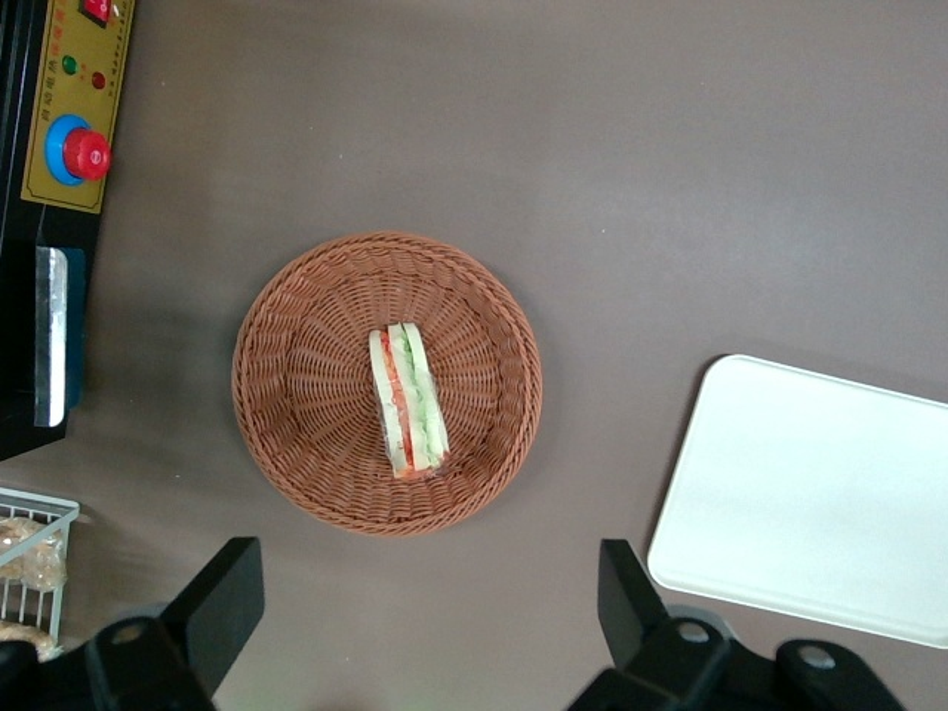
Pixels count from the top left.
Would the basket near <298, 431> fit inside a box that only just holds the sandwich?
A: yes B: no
B
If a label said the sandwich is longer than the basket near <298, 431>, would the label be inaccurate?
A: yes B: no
A
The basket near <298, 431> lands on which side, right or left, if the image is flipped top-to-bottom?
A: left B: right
A
